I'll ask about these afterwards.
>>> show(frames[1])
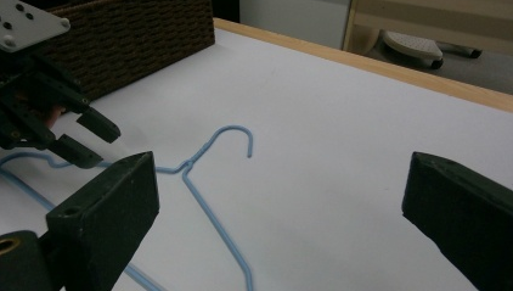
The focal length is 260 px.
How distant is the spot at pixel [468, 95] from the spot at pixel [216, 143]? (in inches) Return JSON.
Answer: {"result_in": 14.5}
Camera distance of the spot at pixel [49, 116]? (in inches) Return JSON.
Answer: {"result_in": 10.1}
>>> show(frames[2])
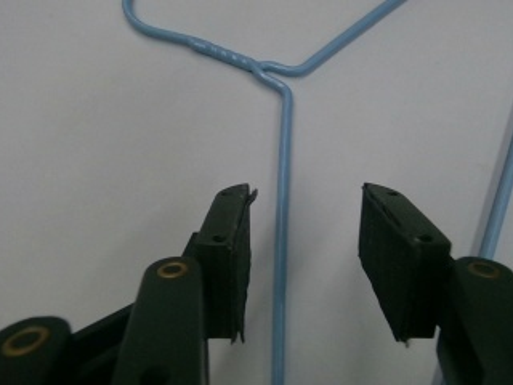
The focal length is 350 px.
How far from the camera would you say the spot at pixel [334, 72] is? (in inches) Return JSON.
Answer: {"result_in": 6.1}
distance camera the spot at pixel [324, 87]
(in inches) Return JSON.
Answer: {"result_in": 6.0}
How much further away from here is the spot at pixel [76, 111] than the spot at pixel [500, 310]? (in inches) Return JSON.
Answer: {"result_in": 3.8}
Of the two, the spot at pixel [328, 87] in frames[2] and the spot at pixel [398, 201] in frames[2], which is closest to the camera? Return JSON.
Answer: {"result": "spot at pixel [398, 201] in frames[2]"}
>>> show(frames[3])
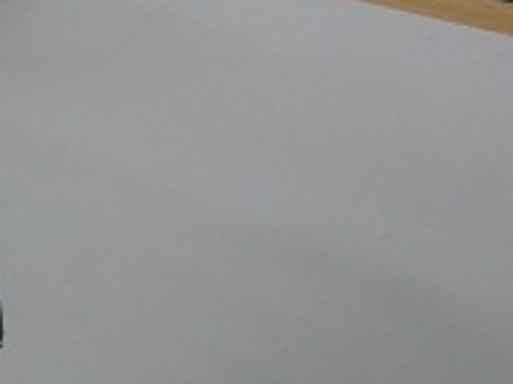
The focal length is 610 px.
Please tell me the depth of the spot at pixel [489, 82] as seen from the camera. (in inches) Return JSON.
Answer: {"result_in": 15.0}
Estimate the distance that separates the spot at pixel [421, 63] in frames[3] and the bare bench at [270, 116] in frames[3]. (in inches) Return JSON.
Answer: {"result_in": 4.5}
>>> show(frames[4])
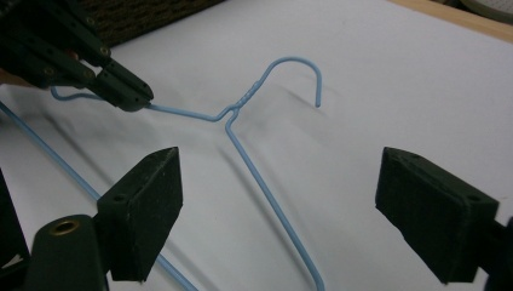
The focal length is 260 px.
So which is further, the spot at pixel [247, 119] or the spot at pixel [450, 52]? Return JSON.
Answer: {"result": "spot at pixel [450, 52]"}
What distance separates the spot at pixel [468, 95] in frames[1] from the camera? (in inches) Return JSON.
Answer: {"result_in": 15.0}
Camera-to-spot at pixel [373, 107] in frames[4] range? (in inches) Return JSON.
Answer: {"result_in": 9.8}
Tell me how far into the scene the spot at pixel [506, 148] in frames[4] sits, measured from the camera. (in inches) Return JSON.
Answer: {"result_in": 8.5}
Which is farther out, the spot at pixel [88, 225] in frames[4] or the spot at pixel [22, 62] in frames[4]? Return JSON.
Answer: {"result": "spot at pixel [22, 62] in frames[4]"}
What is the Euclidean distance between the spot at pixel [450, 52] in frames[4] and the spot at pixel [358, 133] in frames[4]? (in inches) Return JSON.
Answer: {"result_in": 7.0}
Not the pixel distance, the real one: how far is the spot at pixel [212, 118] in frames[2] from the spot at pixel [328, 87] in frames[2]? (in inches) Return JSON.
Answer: {"result_in": 2.1}
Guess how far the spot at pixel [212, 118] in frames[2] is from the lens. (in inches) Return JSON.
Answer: {"result_in": 5.9}
